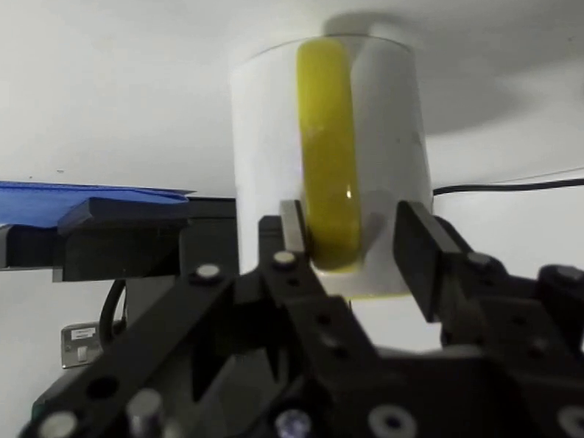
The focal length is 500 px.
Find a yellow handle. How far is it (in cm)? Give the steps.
Location: (325, 101)
Endpoints: (321, 38), (336, 271)
Apparent size = sqrt((336 - 321)**2 + (271 - 38)**2) = 233 px
Physical size ~ 8.0 cm
Depth = focal length * physical size / apparent size = 500 * 8.0 / 233 = 17.2 cm
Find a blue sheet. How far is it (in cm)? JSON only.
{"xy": [27, 196], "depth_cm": 46.2}
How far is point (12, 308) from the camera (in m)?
1.113
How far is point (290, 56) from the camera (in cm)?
19.4
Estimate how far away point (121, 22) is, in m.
0.175
